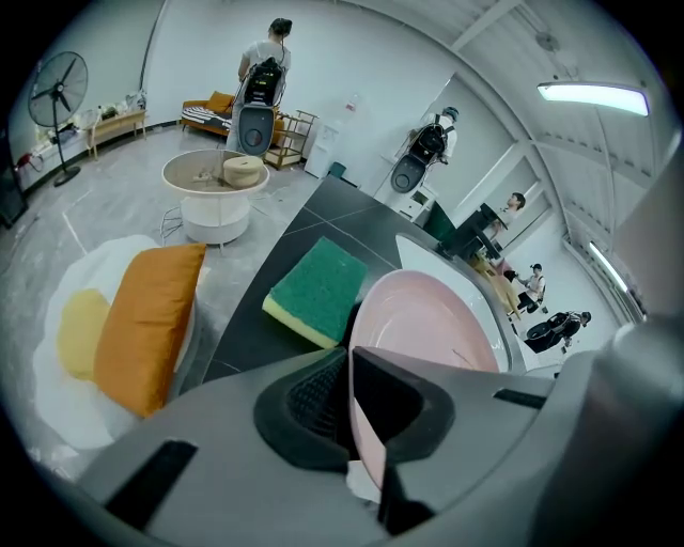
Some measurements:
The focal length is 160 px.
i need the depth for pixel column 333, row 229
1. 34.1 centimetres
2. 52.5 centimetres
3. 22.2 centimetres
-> 3
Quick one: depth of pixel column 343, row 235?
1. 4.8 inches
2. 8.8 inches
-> 2
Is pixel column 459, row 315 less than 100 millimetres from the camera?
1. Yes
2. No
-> 2
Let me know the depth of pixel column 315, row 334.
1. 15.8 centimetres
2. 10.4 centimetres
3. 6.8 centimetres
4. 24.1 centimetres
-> 2
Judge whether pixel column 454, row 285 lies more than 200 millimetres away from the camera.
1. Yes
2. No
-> 1
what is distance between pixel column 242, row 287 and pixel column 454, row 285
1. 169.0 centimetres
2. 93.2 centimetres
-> 2
